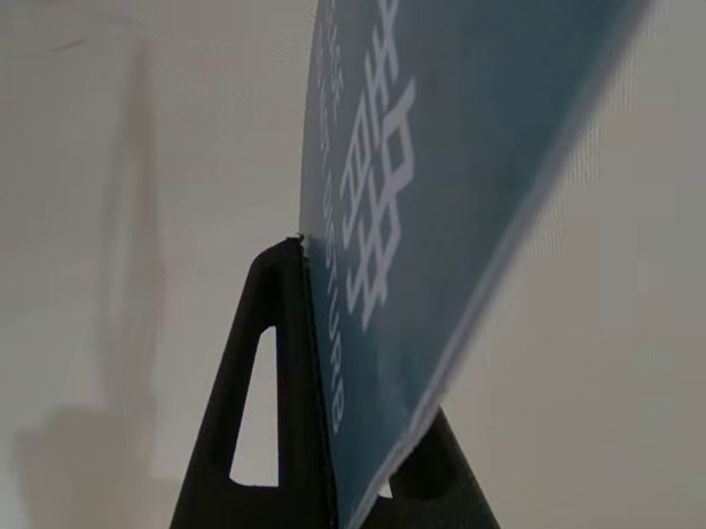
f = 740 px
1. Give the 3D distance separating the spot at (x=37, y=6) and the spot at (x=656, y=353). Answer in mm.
About 278 mm
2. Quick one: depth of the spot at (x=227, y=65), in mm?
About 238 mm
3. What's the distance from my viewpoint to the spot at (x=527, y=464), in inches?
About 17.1 in
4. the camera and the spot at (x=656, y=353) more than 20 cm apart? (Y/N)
Y
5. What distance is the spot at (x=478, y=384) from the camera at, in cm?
About 37.2 cm
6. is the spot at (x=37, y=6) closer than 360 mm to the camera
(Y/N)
Y
